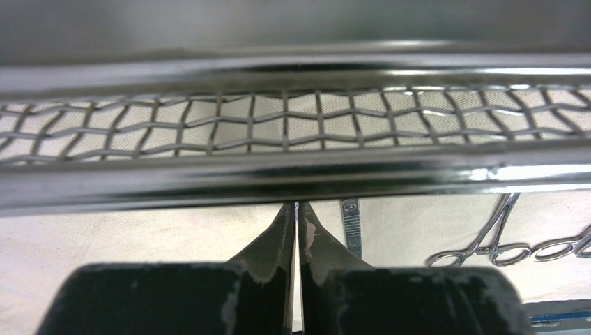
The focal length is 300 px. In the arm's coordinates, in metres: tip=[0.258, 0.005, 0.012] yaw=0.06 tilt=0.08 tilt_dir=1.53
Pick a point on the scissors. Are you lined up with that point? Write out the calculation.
Scissors: at (495, 250)
Where the gripper would land: (296, 201)
Error right in the image ~ 0.129 m
Error up in the image ~ -0.057 m
Image right, in the arm's axes = (cos(yaw), sin(yaw)) = (cos(0.06), sin(0.06)) = (0.998, 0.060)
Image up, in the arm's axes = (-sin(yaw), cos(yaw)) = (-0.060, 0.998)
Move = error right * image right + error up * image up = 0.129 * (0.998, 0.060) + (-0.057) * (-0.060, 0.998) = (0.132, -0.049) m
Goal = tip + move = (0.258, 0.005) + (0.132, -0.049) = (0.390, -0.044) m
Length of the move = sqrt(0.132**2 + (-0.049)**2) = 0.141 m
Lined up (within 0.02 m)? 0.141 >= 0.02, so no
